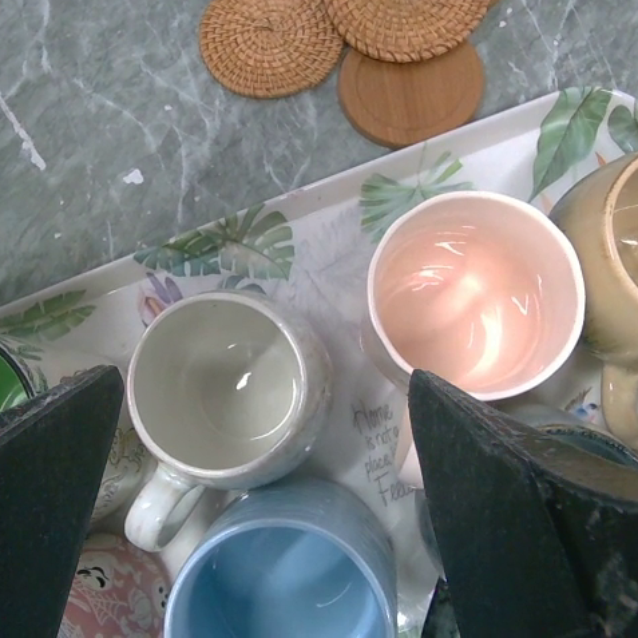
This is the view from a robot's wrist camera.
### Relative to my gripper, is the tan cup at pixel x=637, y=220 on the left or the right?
Right, no doubt.

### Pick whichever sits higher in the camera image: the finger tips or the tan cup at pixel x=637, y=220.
The tan cup at pixel x=637, y=220 is higher in the camera image.

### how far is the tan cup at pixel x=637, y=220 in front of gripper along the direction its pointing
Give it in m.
The tan cup at pixel x=637, y=220 is 0.137 m ahead.

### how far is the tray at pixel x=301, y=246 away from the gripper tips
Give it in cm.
roughly 18.0 cm

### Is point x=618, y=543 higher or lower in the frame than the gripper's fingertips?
Point x=618, y=543 is lower in the frame.

